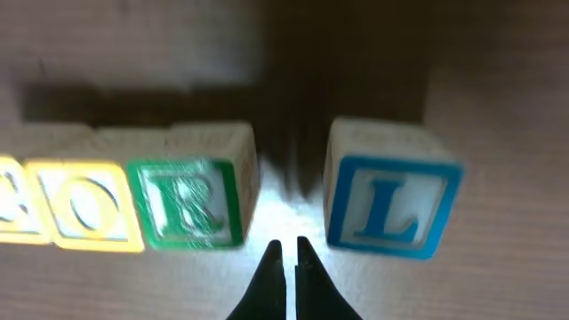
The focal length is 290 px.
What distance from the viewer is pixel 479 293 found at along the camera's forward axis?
0.120 meters

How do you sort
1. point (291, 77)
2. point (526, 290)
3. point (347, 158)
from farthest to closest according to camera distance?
point (526, 290) > point (291, 77) > point (347, 158)

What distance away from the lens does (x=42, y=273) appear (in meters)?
0.138

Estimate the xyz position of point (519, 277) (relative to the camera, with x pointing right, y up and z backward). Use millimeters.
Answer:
(96, -48, -115)

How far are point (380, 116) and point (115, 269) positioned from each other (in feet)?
0.436

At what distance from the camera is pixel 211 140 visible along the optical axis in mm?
85

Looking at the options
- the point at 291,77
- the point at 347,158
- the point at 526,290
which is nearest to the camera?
the point at 347,158

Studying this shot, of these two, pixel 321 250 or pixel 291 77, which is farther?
pixel 321 250

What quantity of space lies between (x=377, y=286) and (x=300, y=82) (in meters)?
0.092

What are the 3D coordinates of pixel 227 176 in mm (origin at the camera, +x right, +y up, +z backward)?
(-14, -4, -74)

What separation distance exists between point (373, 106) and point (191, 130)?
0.060m

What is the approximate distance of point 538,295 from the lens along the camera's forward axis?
11.7 centimetres

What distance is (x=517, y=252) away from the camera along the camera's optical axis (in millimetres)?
111

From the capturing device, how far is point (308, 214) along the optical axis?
4.41 inches

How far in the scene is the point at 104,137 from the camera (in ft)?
0.308

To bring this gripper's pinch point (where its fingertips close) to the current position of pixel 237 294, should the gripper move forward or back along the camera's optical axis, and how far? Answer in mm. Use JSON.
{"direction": "forward", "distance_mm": 38}

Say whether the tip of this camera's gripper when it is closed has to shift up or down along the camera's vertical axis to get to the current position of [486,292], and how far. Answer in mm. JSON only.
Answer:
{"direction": "down", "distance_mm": 21}

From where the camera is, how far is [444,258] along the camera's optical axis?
0.375 ft

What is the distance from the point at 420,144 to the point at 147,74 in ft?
0.288

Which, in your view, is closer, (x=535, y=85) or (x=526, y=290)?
(x=535, y=85)

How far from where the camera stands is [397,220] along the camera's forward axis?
75 millimetres

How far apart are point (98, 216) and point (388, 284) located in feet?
0.368

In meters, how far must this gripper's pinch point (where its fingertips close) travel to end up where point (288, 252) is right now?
0.026

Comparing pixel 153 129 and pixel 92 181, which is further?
pixel 153 129

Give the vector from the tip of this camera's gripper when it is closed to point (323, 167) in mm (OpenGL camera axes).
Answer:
(15, 32, -9)

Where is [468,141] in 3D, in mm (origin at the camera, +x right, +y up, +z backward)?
(62, 6, -96)

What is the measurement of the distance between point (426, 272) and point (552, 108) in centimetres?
7.3
